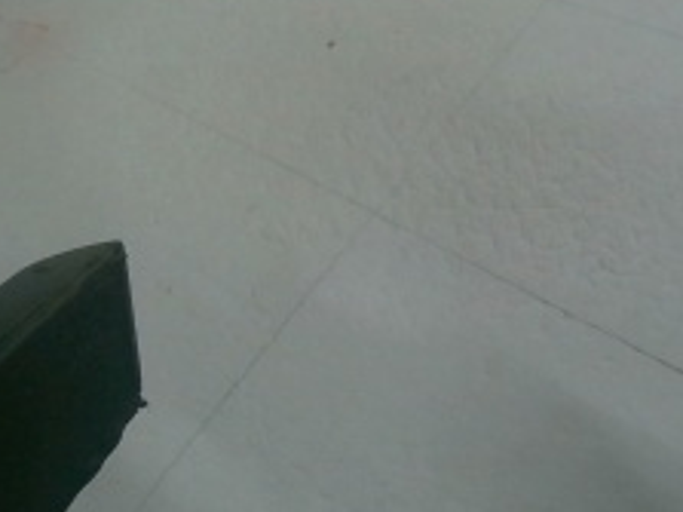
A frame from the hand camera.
[request] Straight-line distance, point 375,492 to point 289,323? [millimetres]
[reply] 46 mm
[request] What's the z-distance of point 592,133 from the camera? [millimetres]
[reply] 175 mm
[request] depth from camera for point 375,492
[millimetres]
[reply] 143 mm
[request] Nearer to camera: point 191,121, or point 289,323?
[reply] point 289,323
[request] How far apart are point 592,133 and point 191,121 in real space, point to point? [millimetres]
[reply] 120 mm
[request] Camera-wise, point 169,470 or point 491,124, which is closer?
[reply] point 169,470
